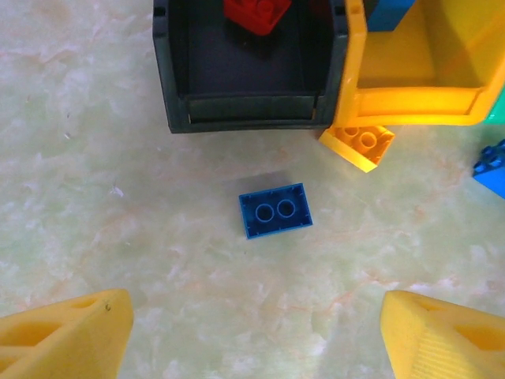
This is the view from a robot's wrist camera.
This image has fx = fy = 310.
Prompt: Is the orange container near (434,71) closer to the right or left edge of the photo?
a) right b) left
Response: a) right

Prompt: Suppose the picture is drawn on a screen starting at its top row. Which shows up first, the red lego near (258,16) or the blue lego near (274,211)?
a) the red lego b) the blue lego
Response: a) the red lego

